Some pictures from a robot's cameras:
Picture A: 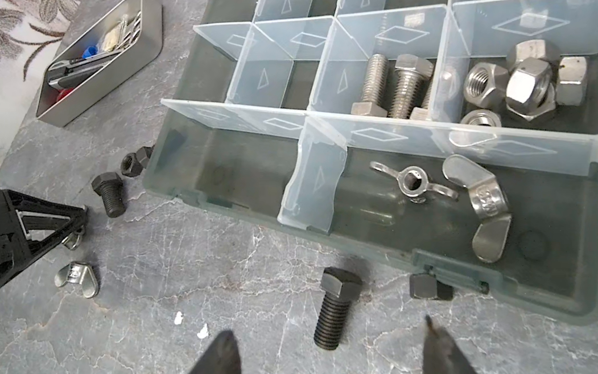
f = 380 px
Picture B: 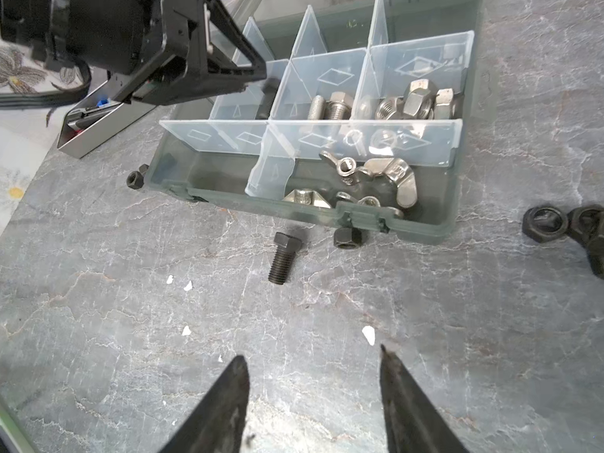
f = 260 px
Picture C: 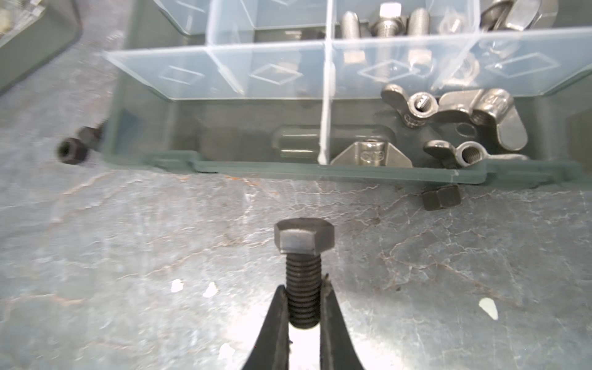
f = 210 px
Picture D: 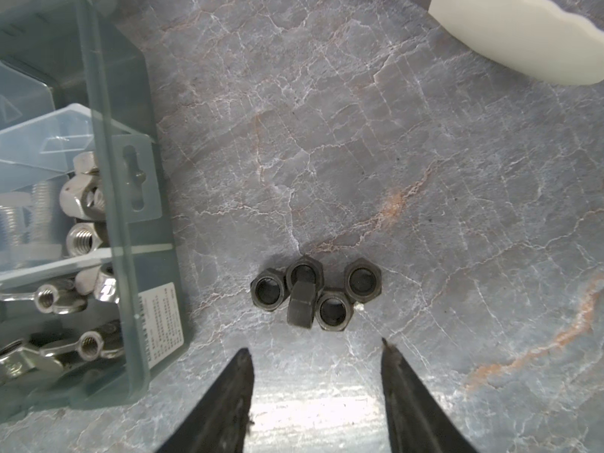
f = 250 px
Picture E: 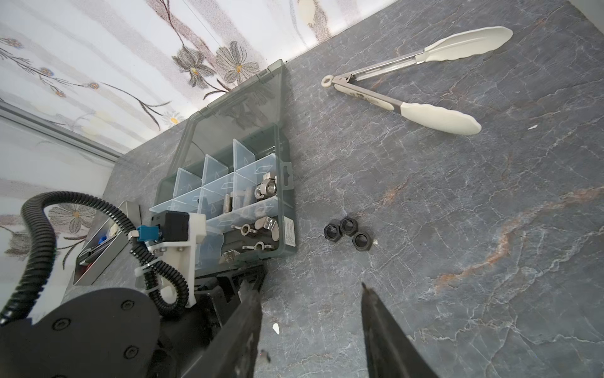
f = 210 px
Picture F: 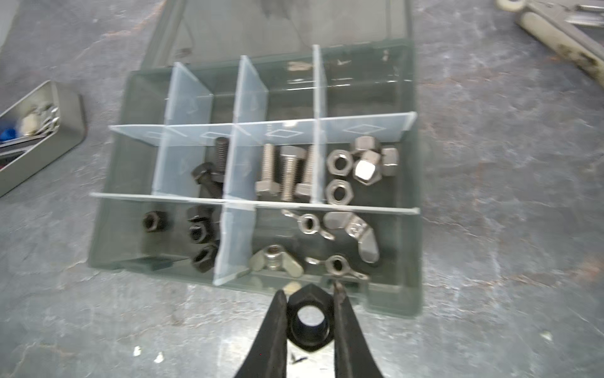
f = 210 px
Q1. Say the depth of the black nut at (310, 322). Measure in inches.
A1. about 3.5 in

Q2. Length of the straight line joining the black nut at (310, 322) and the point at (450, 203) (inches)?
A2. about 6.4 in

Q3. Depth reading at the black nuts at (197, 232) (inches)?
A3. about 9.1 in

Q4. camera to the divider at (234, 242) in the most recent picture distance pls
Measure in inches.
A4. about 7.3 in

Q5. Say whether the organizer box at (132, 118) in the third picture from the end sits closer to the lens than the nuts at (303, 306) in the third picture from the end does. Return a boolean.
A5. false

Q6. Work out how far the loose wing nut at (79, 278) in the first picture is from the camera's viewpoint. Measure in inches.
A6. about 15.8 in

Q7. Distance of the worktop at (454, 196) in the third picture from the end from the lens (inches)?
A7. about 5.6 in

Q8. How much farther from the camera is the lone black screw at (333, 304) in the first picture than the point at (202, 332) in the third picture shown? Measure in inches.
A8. 3.0 in

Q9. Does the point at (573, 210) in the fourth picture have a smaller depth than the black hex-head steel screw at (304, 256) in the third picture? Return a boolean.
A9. false

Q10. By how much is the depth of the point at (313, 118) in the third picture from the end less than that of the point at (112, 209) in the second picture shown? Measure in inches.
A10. 8.9 in

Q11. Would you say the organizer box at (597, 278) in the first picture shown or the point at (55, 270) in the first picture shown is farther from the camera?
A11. the point at (55, 270) in the first picture shown

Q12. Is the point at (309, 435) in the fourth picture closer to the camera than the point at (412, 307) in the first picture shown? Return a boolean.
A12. true

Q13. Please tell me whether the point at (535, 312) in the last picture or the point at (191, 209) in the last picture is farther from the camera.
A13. the point at (191, 209) in the last picture

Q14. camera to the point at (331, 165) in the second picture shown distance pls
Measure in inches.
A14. about 9.5 in

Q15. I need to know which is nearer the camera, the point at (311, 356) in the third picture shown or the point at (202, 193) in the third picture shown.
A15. the point at (311, 356) in the third picture shown

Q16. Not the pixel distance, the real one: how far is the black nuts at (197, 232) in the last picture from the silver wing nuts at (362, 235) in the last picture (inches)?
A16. about 6.9 in

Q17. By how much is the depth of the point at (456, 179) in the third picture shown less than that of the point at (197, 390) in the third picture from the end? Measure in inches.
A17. 2.7 in

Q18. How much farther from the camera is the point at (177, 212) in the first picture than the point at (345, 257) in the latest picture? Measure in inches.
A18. 6.7 in

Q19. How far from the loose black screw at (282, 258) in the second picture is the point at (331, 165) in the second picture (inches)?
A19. about 3.6 in

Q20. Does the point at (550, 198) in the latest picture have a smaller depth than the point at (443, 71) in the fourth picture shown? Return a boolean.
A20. false

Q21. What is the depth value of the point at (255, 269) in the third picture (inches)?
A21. about 6.2 in

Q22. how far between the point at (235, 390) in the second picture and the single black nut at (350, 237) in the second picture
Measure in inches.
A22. about 5.6 in

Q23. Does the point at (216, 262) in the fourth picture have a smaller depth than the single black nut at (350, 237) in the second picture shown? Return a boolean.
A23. true

